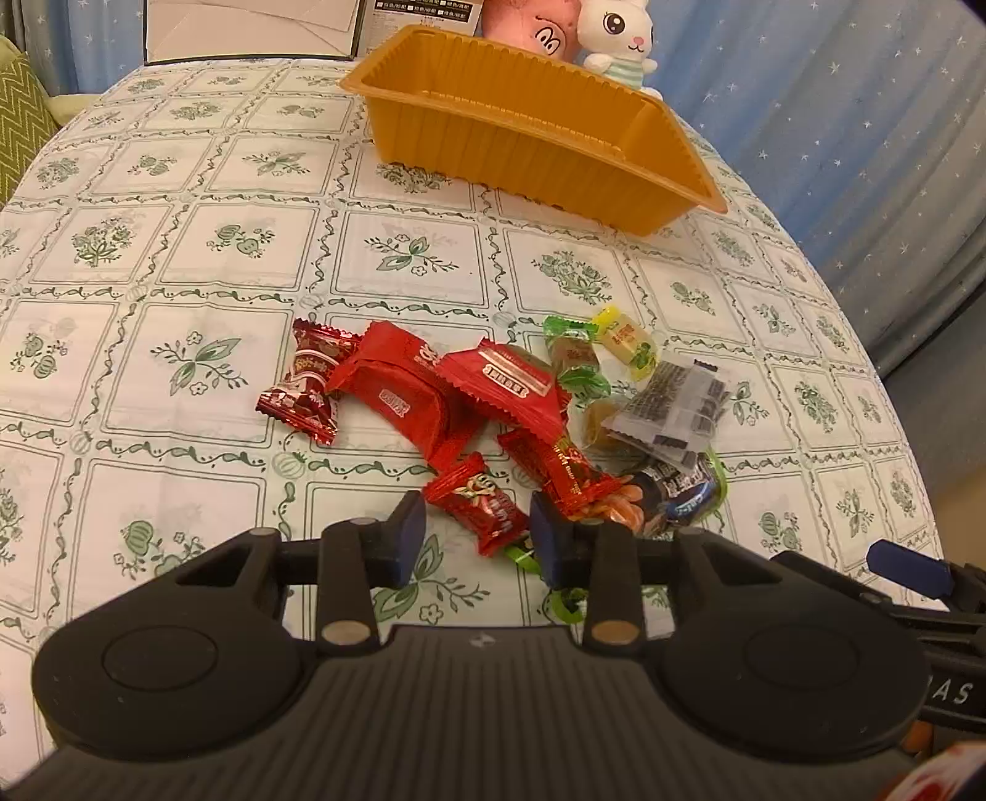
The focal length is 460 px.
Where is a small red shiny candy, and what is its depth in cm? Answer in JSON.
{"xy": [463, 490], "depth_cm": 16.4}
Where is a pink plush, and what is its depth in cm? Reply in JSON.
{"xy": [539, 26], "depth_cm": 41.4}
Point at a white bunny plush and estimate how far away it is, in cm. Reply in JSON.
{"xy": [614, 29], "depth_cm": 39.5}
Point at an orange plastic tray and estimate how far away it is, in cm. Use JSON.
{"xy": [631, 143], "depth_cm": 39.1}
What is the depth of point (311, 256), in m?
0.229
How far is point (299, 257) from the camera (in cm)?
22.7
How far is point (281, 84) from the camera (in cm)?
33.8
